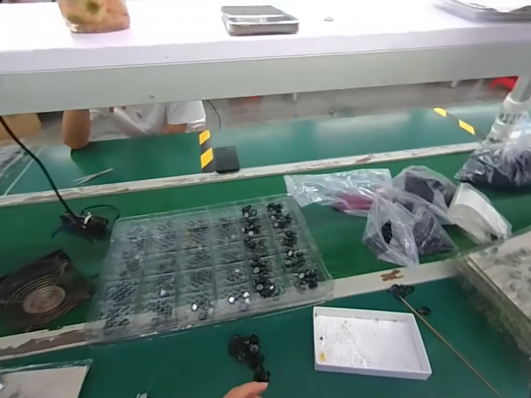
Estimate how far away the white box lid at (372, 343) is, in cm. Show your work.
Edges: (313, 338), (425, 347)
Physical span ~ 19.3 cm
Span in pixels = sqrt((425 - 313)**2 + (347 - 338)**2) = 112 px
Focal length ~ 290 px
Depth = focal length * physical span / span in pixels = 290 * 19.3 / 112 = 50.0 cm
